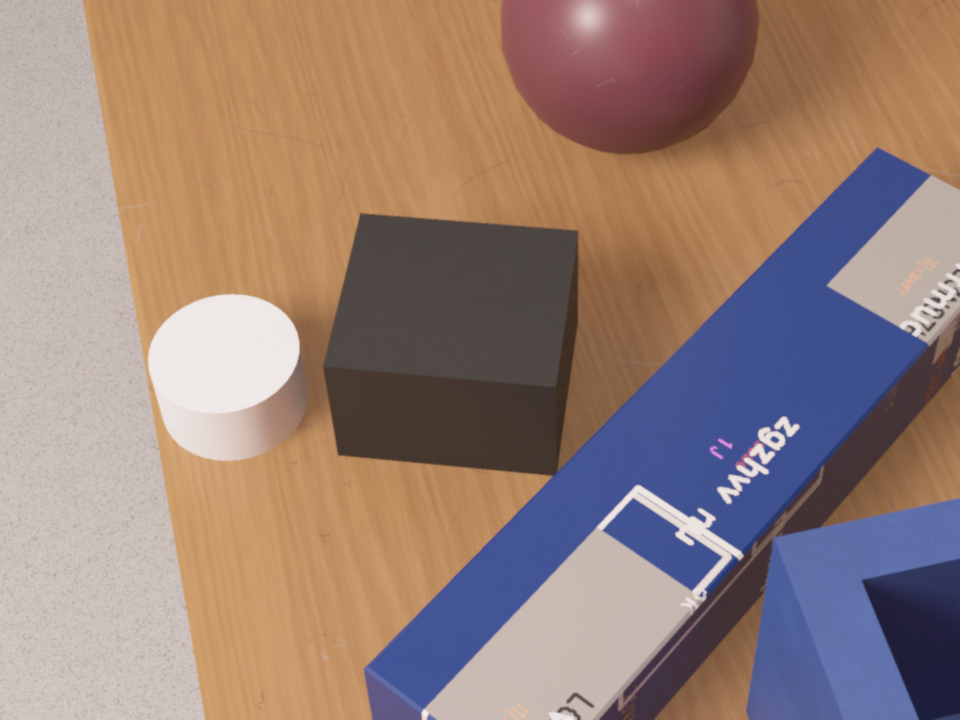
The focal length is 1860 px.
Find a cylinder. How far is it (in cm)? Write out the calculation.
Pixel: (229, 377)
Edge pixels: (212, 297), (244, 458)
Apparent size = sqrt((244 - 212)^2 + (458 - 297)^2) = 164 px
True size: about 4.4 cm
Depth = focal length * true size / apparent size = 1860 * 4.4 / 164 = 49.9 cm
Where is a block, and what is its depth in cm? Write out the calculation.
Pixel: (454, 344)
Edge pixels: (439, 464), (462, 221)
Apparent size = sqrt((462 - 439)^2 + (464 - 221)^2) = 244 px
True size: about 6.3 cm
Depth = focal length * true size / apparent size = 1860 * 6.3 / 244 = 48.0 cm
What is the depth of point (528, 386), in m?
0.450
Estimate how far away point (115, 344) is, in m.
1.370
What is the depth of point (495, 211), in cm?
53.6
